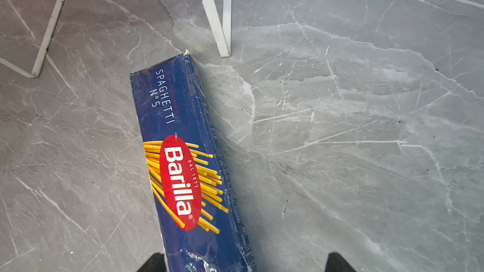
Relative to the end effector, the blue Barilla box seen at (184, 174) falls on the left.
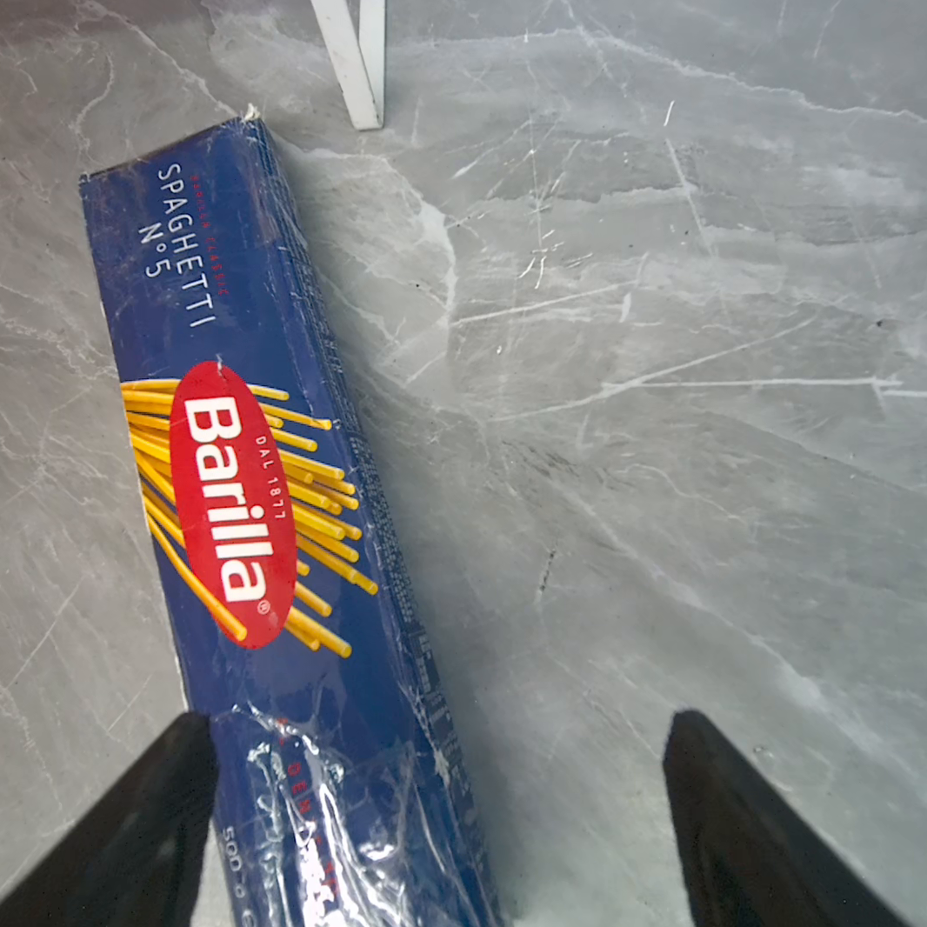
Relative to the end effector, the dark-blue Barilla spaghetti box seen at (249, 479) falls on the left.
